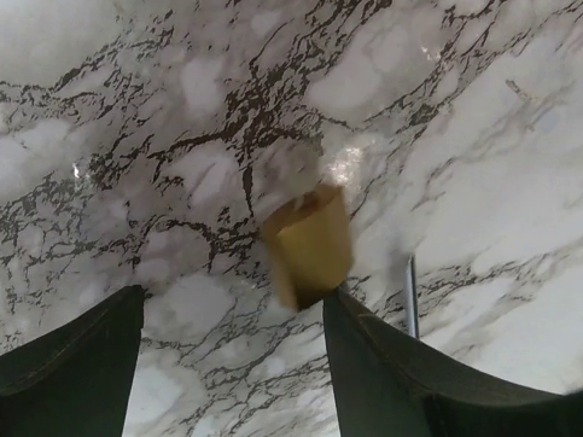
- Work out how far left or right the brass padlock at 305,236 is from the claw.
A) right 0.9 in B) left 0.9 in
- A
